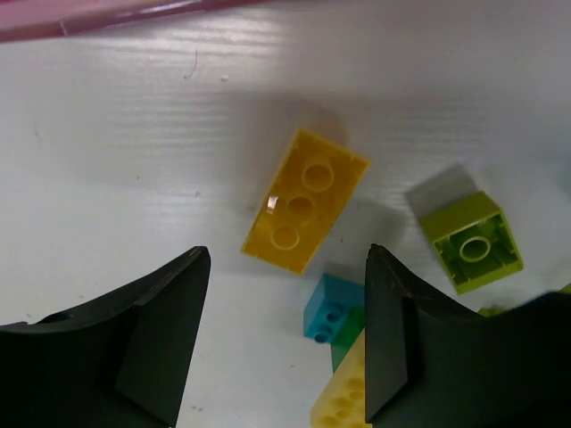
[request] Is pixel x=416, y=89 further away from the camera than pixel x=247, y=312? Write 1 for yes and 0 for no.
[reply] 0
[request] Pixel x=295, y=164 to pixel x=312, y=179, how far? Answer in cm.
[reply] 0.9 cm
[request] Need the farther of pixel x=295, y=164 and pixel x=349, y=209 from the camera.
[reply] pixel x=349, y=209
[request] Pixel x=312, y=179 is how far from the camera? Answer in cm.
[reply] 14.2 cm
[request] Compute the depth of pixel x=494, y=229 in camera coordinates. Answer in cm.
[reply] 15.3 cm
